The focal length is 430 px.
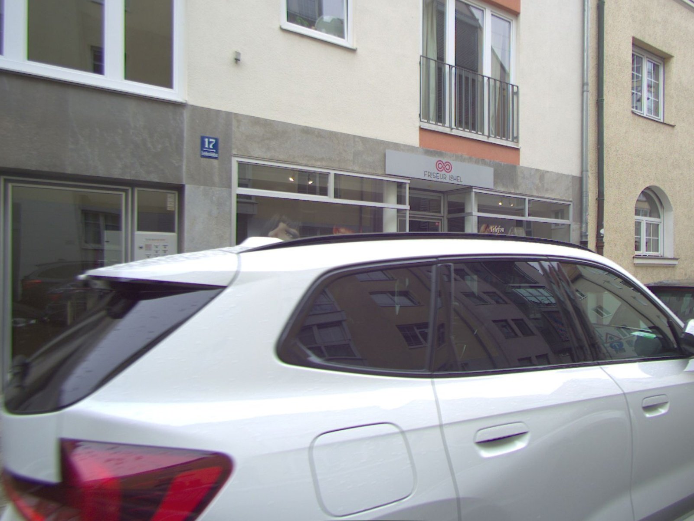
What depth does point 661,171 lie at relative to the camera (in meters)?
9.78

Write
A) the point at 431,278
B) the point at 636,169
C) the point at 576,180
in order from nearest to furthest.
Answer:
the point at 431,278
the point at 576,180
the point at 636,169

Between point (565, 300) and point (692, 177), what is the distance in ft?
40.3

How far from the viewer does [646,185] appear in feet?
32.3

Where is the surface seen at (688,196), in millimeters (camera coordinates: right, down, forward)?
(8983, -1605, 10346)

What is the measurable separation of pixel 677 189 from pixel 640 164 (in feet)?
5.68

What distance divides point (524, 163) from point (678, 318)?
20.1ft

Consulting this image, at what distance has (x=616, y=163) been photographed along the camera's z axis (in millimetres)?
8918

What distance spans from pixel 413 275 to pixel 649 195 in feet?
37.4

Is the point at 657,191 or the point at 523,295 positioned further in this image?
the point at 657,191

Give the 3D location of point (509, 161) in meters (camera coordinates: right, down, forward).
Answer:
(3.04, -1.71, 7.48)

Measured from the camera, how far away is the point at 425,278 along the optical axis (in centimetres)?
145

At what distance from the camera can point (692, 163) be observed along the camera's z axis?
34.5 ft

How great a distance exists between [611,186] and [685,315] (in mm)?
8311

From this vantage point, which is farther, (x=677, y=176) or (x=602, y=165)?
(x=677, y=176)

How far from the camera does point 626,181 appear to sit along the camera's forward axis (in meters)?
9.08

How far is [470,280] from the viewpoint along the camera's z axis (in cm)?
157

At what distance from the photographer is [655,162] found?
380 inches

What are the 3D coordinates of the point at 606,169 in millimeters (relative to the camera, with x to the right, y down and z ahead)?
(5686, -1873, 8741)

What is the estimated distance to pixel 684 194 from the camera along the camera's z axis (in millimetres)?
10260

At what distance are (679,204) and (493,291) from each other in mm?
11832

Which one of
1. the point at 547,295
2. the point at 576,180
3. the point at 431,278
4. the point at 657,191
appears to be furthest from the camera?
the point at 657,191

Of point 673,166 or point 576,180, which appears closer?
point 576,180
